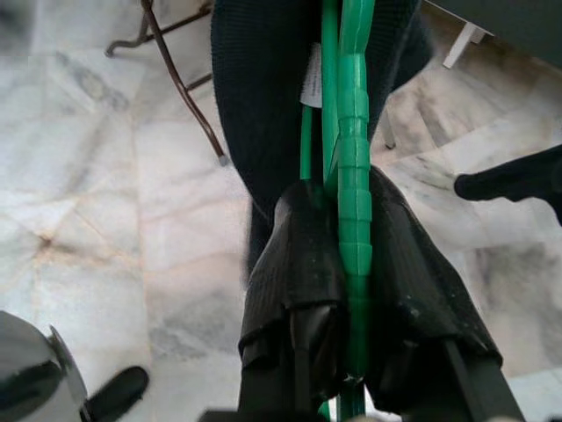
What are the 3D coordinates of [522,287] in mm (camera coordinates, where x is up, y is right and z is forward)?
(-199, 610, 889)

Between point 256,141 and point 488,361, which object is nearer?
point 488,361

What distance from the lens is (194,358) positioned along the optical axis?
744 mm

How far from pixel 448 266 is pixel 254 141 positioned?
0.274ft

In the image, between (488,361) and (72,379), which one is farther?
(72,379)

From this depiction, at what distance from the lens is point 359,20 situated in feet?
0.23

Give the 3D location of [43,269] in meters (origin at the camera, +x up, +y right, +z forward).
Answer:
(-0.142, -0.539, 0.814)

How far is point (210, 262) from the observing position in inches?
33.46

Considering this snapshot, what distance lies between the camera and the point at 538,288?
0.89 m

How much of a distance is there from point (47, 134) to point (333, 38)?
114.3 cm

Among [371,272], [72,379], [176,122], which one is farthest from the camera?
[176,122]

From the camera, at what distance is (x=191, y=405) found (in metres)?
0.70

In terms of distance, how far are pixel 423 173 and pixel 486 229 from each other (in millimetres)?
226

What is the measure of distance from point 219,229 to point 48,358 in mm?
549

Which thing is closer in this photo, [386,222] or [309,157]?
[386,222]

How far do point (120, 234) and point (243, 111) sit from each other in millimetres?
842

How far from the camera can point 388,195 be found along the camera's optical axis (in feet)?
0.23

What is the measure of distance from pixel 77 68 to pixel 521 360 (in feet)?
4.87

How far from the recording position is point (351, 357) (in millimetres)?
61

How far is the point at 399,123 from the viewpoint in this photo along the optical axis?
45.25 inches

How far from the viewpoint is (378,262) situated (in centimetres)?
6.0

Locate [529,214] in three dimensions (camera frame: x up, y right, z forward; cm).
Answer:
(-1.9, 71.0, 100.1)

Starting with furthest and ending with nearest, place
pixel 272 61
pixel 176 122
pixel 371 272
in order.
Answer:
pixel 176 122
pixel 272 61
pixel 371 272
